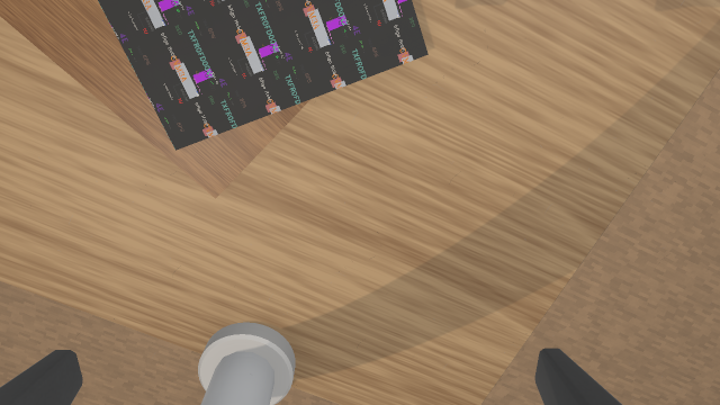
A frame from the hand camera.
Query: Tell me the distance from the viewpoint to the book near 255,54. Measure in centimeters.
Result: 35.6 cm.
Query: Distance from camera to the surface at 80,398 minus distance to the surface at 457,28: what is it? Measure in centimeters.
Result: 88.2 cm.
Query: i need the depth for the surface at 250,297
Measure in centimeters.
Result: 44.6 cm.
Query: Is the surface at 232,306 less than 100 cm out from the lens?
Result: Yes.
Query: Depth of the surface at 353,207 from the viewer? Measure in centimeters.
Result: 41.5 cm.
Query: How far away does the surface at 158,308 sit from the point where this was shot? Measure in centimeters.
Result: 44.9 cm.
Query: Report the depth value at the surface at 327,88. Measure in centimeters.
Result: 36.6 cm.
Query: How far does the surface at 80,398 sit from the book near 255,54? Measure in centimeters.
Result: 126.6 cm.
